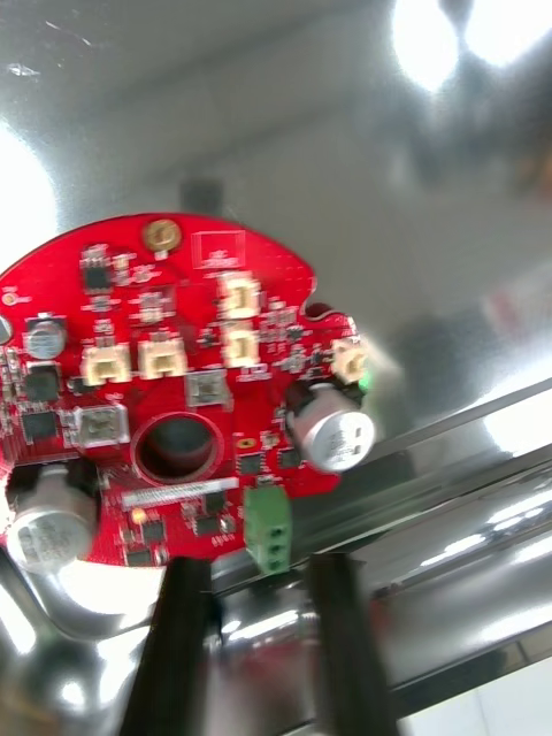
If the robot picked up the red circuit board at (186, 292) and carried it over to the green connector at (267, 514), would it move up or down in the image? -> down
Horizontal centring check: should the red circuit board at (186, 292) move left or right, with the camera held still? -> right
